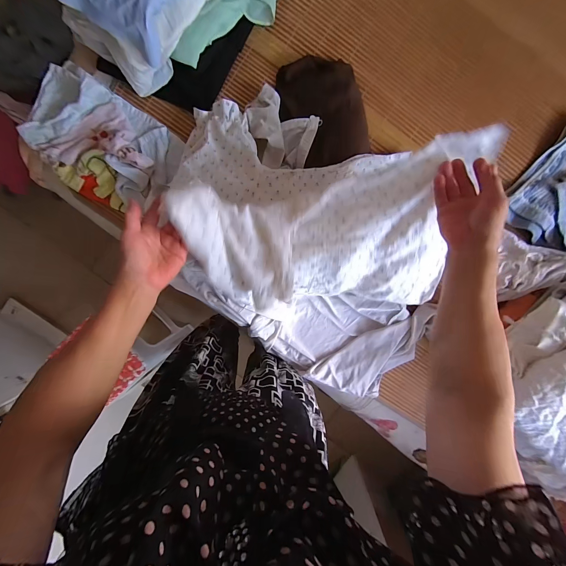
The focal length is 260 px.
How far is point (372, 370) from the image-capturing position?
56.9cm

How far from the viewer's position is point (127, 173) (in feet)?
1.69

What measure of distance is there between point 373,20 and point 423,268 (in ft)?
1.62

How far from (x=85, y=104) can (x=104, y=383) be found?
545 mm

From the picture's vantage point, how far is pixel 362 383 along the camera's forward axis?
0.57 meters

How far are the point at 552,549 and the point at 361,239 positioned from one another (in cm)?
35.2

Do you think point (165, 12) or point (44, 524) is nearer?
point (44, 524)

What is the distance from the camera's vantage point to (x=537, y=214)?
543mm

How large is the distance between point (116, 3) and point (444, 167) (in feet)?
1.71

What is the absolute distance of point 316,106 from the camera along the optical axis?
0.49 metres

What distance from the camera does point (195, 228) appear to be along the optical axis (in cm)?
33.6

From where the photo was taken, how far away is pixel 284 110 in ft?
1.68

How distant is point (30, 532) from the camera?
0.18m

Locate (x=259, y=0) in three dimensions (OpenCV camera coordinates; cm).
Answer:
(-4.0, -48.8, 44.8)

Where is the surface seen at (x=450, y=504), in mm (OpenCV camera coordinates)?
(118, 155, 182)

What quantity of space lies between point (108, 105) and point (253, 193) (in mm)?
348

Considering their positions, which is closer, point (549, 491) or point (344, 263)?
point (344, 263)

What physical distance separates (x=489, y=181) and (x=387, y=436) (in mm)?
617

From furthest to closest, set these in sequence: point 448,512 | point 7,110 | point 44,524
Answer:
point 7,110 > point 44,524 > point 448,512

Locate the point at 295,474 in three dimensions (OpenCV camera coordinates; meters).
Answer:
(0.010, 0.163, 0.221)

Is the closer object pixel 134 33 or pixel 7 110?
pixel 134 33

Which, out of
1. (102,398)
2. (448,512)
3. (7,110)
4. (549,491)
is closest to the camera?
(448,512)

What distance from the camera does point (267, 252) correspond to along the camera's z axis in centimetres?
40.1
